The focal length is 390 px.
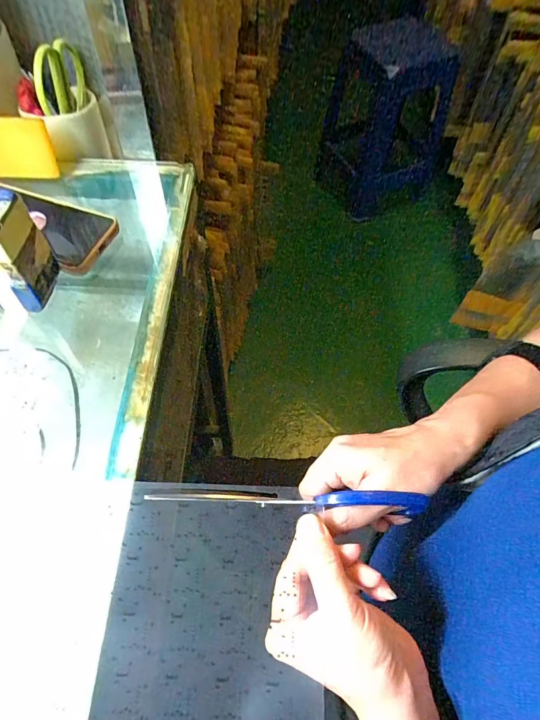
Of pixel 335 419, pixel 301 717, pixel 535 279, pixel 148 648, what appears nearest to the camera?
pixel 301 717

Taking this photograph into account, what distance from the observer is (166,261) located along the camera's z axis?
41.1 cm

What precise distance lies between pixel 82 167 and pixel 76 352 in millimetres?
214

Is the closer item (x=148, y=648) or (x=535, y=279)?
(x=148, y=648)

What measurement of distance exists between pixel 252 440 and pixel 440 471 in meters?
0.939

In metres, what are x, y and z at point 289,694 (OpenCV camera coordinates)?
(0.011, 0.190, 0.178)

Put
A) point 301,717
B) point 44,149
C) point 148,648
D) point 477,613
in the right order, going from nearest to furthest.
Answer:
1. point 301,717
2. point 148,648
3. point 477,613
4. point 44,149

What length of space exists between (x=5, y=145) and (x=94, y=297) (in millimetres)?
195

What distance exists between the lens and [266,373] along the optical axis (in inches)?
50.19

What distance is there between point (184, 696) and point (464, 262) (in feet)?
5.153

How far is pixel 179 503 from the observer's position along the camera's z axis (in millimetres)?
227

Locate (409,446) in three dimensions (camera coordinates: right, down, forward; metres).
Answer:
(0.095, 0.065, 0.258)

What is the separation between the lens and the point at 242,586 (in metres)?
0.209

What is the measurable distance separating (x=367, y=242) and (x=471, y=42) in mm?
699

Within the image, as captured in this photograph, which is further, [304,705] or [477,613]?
[477,613]

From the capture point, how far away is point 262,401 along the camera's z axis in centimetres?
121.7

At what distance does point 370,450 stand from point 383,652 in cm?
12.1

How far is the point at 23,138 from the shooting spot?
1.500ft

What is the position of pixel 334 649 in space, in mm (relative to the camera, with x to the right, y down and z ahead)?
(36, 165, 184)

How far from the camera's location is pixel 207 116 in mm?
686

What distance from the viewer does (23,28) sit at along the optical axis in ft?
1.728

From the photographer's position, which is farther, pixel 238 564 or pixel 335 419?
pixel 335 419

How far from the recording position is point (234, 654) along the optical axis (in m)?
0.191
